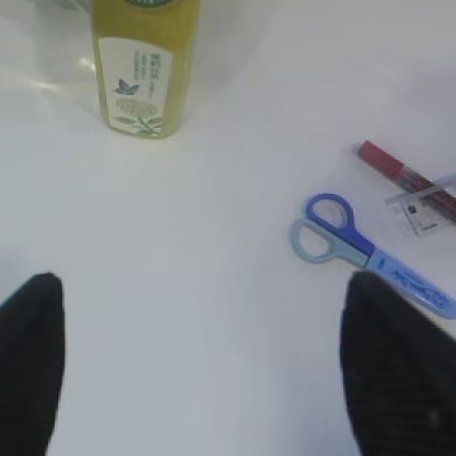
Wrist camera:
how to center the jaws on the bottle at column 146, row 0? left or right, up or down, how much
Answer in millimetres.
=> Left: 29 millimeters, up: 29 millimeters.
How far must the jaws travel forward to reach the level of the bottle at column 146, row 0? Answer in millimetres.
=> Around 231 millimeters.
